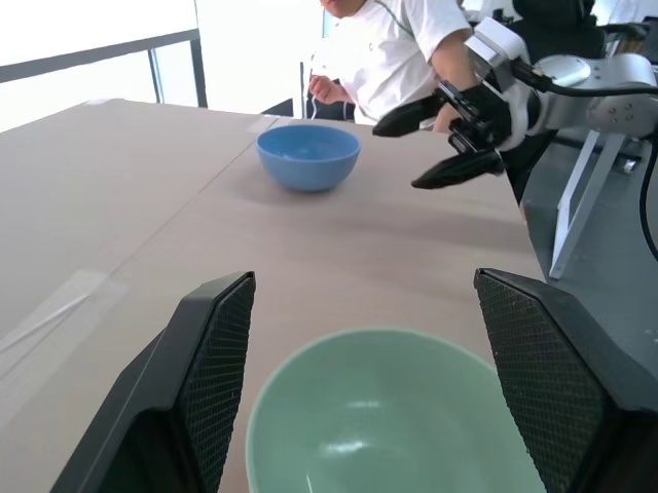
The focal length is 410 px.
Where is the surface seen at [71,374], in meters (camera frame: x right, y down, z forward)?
(-0.176, 0.086, 0.274)

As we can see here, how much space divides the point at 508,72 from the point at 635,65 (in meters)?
0.150

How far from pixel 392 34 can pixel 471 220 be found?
720mm

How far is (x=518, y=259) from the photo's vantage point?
15.75 inches

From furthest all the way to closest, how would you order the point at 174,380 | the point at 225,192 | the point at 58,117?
the point at 58,117 → the point at 225,192 → the point at 174,380

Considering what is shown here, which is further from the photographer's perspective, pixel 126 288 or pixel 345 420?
pixel 126 288

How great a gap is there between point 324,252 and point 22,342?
0.254m

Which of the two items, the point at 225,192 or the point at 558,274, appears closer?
the point at 225,192

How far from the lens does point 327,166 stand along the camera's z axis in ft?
1.558

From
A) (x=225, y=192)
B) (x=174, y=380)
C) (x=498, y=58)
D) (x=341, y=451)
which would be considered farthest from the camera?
(x=225, y=192)

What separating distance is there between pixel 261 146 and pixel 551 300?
50.6cm

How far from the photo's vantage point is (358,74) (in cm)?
104.4

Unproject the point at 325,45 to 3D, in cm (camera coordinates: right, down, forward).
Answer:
(-1.1, -56.3, 111.2)

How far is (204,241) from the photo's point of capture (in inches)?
15.99

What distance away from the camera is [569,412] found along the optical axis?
0.064 m

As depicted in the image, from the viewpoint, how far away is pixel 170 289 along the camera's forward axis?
1.139ft

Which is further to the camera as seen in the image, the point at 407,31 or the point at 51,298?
the point at 407,31

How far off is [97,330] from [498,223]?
40.6 centimetres

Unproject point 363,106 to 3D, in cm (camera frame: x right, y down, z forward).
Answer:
(9.1, -38.1, 107.8)

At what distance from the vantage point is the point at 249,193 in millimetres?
493

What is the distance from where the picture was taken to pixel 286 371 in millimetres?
216

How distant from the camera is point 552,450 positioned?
0.227ft
